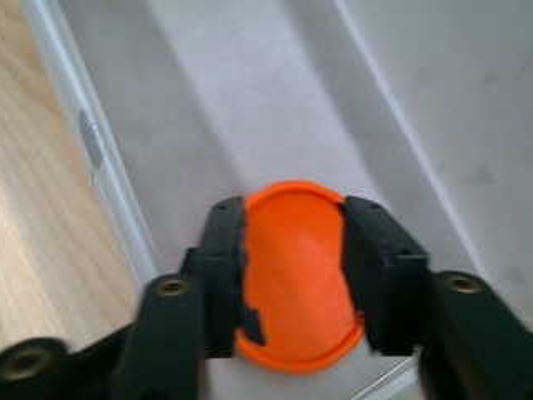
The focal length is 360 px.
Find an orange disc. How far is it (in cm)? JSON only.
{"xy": [295, 289], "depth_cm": 30.0}
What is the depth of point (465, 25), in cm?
27.7
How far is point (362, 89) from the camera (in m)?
0.365
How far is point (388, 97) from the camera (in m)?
0.368
